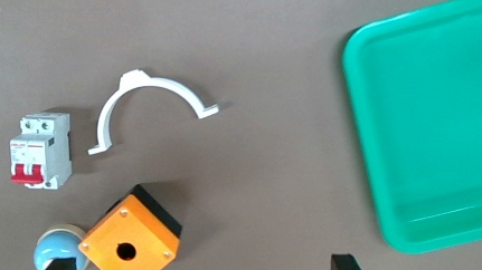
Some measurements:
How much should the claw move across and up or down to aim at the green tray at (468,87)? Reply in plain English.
Just 27 cm to the right and 5 cm up.
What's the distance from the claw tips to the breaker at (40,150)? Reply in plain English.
approx 32 cm
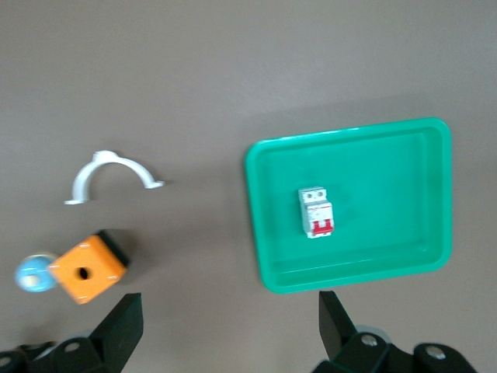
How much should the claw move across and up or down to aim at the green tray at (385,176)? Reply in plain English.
Just 24 cm to the right and 4 cm up.
